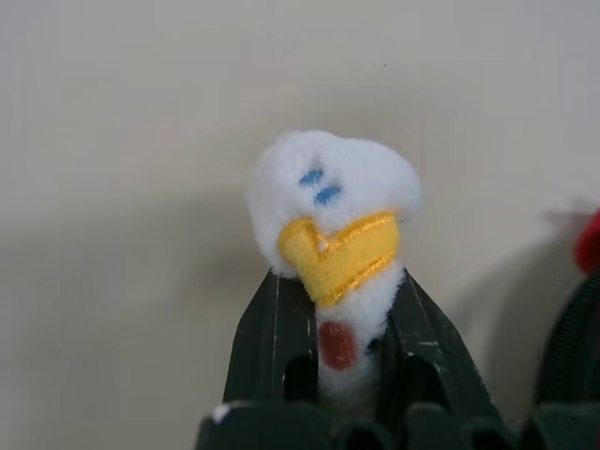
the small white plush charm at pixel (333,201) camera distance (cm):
7.2
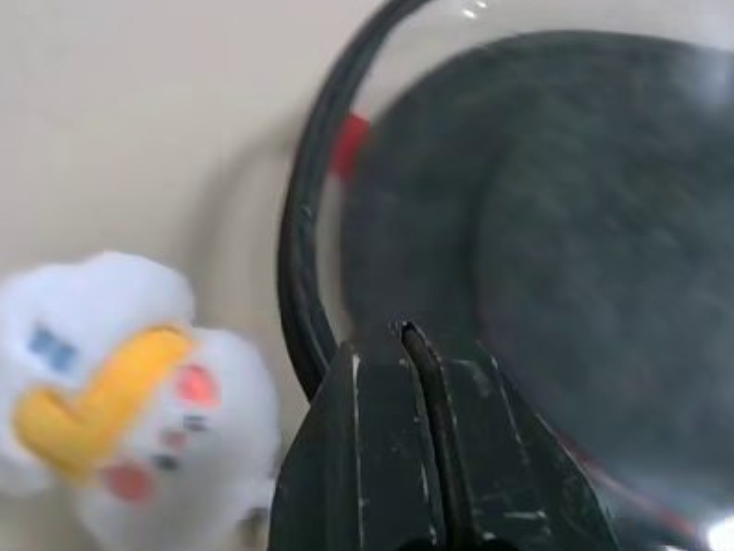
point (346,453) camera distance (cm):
6.7
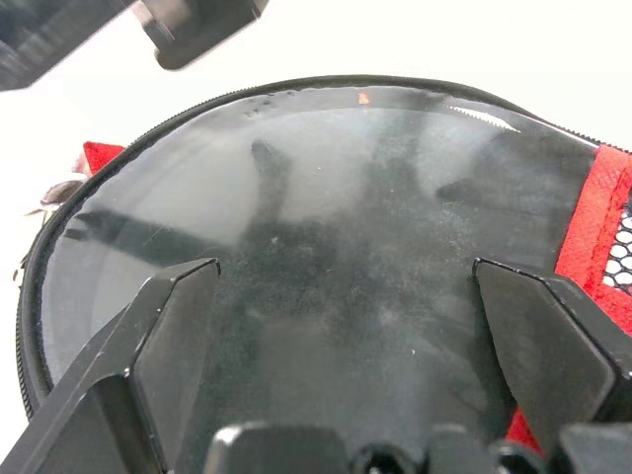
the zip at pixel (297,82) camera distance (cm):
18.4
